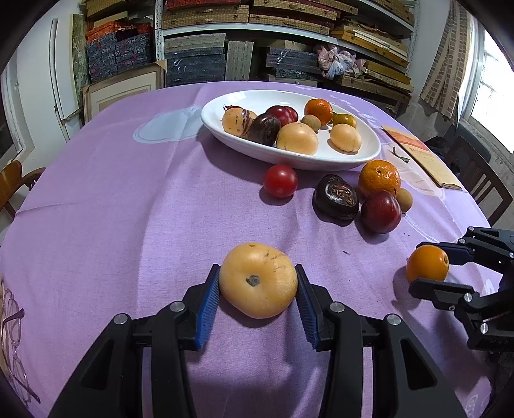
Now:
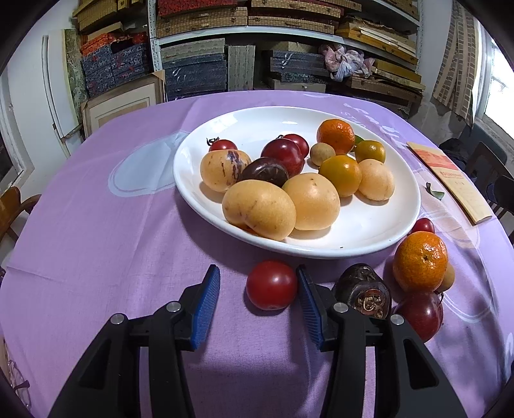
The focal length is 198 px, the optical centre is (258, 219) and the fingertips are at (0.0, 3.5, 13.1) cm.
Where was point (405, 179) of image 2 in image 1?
[371, 140]
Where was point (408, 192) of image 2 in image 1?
[372, 147]
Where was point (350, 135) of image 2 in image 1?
[330, 109]
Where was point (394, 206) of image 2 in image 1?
[361, 153]
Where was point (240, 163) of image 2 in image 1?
[249, 118]
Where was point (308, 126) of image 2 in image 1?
[299, 105]
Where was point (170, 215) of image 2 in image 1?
[196, 150]
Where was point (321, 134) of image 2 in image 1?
[308, 108]
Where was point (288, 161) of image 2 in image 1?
[283, 118]
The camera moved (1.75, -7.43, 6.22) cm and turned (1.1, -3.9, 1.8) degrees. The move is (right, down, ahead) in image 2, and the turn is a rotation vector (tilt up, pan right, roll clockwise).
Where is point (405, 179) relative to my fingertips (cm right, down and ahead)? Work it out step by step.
In image 1: (371, 140)
Lens distortion: too large to triangulate
Depth by eye ≈ 17.1 cm
Right of the camera ≈ 16.2 cm
Down from the camera ≈ -4.4 cm
From the fingertips = (right, down, depth) − fingertips = (16.2, -4.4, 17.1) − (0.0, 3.5, 13.1) = (16.2, -7.9, 4.0) cm
If I closed now, would that point be between the fingertips? no
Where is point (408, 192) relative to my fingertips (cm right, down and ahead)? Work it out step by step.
In image 1: (372, 147)
Lens distortion: too large to triangulate
Depth by eye ≈ 15.7 cm
Right of the camera ≈ 15.1 cm
Down from the camera ≈ -2.7 cm
From the fingertips = (right, down, depth) − fingertips = (15.1, -2.7, 15.7) − (0.0, 3.5, 13.1) = (15.1, -6.2, 2.6) cm
If I closed now, would that point be between the fingertips? no
